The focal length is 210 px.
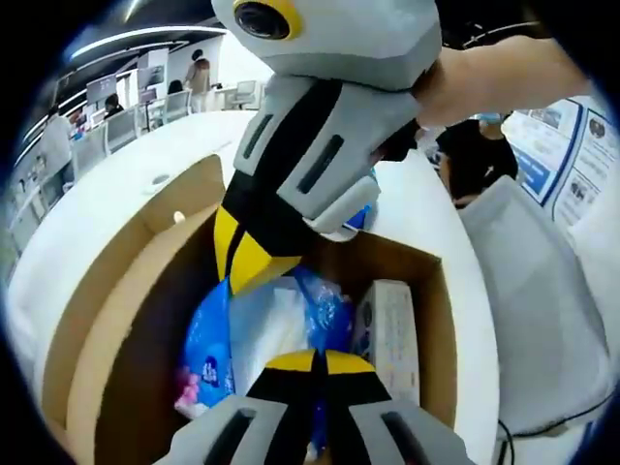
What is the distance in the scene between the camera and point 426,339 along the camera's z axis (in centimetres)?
10.9

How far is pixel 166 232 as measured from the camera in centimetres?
15.5

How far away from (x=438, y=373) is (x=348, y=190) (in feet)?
0.348

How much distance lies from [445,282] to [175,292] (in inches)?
6.31

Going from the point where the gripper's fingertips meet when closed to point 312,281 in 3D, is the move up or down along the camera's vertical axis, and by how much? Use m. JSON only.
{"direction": "up", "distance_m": 0.031}

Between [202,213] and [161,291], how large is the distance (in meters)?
0.067

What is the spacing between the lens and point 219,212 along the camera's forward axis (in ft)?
0.327

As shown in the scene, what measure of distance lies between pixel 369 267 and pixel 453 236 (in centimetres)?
26.1

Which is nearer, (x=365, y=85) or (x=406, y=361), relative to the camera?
(x=365, y=85)

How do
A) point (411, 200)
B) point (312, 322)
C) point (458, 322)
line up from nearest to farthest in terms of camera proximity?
point (312, 322) → point (458, 322) → point (411, 200)

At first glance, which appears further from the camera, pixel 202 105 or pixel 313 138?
pixel 202 105

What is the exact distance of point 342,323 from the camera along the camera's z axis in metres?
0.125

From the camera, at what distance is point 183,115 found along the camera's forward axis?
201.0 cm

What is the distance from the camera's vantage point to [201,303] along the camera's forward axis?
103 millimetres

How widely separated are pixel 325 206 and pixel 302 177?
1.5 centimetres

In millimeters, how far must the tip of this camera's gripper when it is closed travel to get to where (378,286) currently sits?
50

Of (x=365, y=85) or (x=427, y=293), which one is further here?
(x=427, y=293)

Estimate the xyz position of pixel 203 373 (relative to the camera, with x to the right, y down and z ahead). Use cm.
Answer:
(-6.2, 6.4, 8.1)

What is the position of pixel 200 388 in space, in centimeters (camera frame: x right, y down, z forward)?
(-6.5, 7.3, 7.7)

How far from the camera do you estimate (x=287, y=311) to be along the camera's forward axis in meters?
0.120

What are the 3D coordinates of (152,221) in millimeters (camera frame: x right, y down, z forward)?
(-188, -35, 170)

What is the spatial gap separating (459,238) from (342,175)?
334 millimetres

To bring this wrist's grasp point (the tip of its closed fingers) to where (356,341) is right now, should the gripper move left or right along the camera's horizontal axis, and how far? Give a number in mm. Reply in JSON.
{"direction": "right", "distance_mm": 28}

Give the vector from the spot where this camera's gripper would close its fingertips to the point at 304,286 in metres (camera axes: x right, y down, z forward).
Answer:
(-0.008, -0.028, 0.007)

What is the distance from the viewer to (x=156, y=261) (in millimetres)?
99

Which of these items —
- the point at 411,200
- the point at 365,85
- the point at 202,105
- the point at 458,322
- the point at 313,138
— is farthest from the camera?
the point at 202,105

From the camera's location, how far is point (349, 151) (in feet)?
0.216
